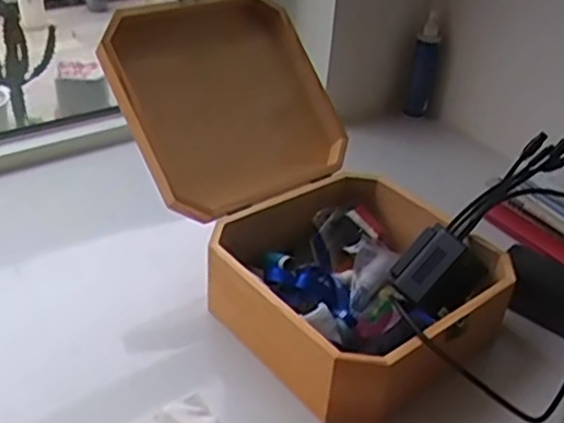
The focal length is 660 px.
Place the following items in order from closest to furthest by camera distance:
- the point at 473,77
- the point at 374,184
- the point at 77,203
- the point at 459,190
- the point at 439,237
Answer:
the point at 439,237 → the point at 374,184 → the point at 77,203 → the point at 473,77 → the point at 459,190

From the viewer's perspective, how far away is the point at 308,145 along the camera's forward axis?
802 mm

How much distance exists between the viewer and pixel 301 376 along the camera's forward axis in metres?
0.578

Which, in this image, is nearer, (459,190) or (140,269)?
(140,269)

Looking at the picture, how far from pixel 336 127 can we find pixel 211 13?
0.653ft

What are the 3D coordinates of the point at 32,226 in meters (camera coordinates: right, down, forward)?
(-0.333, 0.020, 0.894)

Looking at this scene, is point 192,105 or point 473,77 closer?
point 192,105

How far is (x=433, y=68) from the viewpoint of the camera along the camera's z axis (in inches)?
42.17

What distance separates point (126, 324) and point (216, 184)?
305 millimetres

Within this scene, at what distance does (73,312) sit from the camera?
0.962 meters

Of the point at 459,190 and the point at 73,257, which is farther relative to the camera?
the point at 459,190

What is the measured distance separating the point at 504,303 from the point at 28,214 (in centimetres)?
60.9

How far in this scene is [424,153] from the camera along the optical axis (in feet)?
3.977

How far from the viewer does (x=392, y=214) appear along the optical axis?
76.5 centimetres

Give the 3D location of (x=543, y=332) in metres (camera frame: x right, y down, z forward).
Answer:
(0.284, 0.132, 0.702)

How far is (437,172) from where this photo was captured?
4.023 ft

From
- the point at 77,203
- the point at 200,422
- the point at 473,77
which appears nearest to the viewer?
the point at 200,422

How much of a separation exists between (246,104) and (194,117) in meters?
0.067

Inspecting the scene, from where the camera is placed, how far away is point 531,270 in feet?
2.285

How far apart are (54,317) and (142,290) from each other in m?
0.154

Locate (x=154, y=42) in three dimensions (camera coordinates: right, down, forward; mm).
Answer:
(-144, -193, 752)

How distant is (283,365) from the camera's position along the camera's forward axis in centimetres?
59.5

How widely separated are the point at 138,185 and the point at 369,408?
17.44 inches
